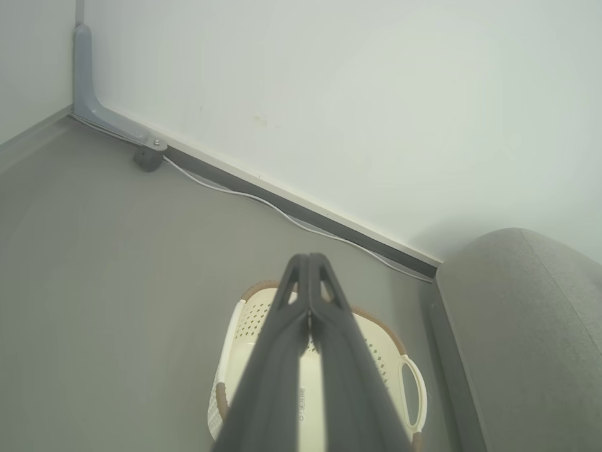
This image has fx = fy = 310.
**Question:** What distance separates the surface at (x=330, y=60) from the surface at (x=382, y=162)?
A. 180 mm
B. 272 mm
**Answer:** B

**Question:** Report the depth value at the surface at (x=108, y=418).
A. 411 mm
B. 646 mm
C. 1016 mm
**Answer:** A

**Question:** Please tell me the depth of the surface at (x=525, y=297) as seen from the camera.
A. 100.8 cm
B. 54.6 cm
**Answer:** B

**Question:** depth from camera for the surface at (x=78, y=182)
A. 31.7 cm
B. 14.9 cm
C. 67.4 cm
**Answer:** C

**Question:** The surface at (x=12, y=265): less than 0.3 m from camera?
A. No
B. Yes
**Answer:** A

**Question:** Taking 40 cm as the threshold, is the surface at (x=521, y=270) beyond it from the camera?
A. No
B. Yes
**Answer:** B

